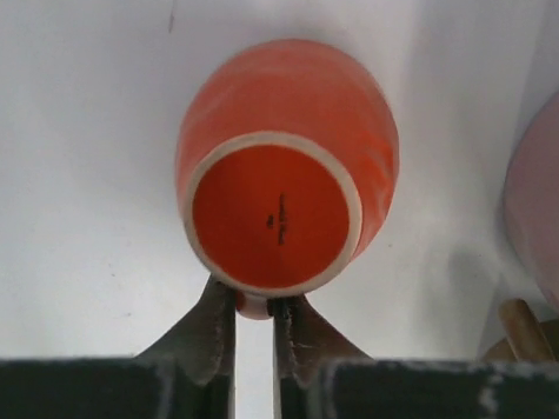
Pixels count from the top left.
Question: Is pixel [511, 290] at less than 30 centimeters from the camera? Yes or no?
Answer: Yes.

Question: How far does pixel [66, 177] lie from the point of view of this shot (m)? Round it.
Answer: About 0.17 meters.

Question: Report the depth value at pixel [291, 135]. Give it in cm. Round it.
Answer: About 9 centimeters.

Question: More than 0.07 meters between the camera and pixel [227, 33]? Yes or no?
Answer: Yes.

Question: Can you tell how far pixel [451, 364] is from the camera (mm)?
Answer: About 34 millimeters.

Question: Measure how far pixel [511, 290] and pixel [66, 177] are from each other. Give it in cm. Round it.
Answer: About 16 centimeters.

